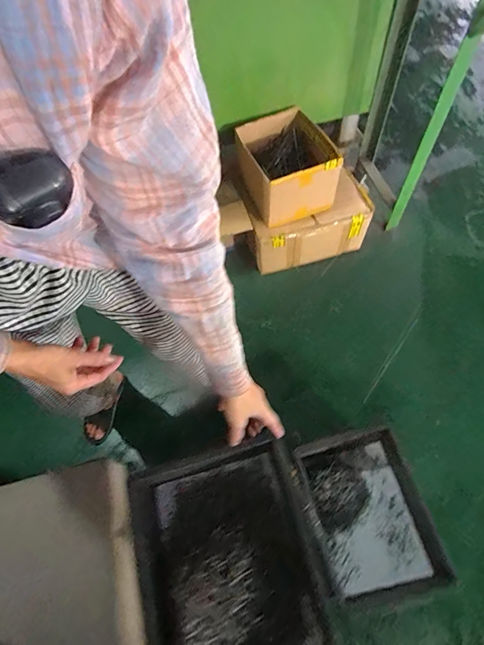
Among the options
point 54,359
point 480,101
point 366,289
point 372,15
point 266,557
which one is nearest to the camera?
point 54,359

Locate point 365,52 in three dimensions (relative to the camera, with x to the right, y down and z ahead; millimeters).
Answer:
(396, -864, 1118)

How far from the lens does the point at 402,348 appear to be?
122.8 centimetres

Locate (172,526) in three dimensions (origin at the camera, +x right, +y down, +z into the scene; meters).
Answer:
(-0.118, 0.346, 0.594)

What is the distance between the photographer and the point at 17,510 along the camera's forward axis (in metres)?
0.51

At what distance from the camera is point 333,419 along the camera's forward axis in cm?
109.1

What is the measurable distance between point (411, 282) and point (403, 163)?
0.66 meters

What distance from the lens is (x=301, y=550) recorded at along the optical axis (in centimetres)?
58.6

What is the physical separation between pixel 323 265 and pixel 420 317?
0.40m

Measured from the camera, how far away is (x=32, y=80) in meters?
0.16

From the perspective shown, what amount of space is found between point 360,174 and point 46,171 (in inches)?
60.60

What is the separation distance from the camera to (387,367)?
3.943ft

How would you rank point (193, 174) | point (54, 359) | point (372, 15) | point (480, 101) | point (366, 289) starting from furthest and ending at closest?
point (480, 101) → point (366, 289) → point (372, 15) → point (54, 359) → point (193, 174)

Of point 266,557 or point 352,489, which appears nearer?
point 266,557

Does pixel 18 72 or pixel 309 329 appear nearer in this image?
pixel 18 72

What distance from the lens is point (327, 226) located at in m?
1.25

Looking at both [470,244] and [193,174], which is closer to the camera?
[193,174]

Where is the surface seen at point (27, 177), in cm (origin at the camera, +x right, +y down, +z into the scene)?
(-12.2, -8.2, 19.8)

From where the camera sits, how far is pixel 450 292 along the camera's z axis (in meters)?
1.30

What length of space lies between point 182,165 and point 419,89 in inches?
85.36

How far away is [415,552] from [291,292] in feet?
2.82

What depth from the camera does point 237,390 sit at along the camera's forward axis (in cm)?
45.2

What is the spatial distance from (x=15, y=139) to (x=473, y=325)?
1404 mm
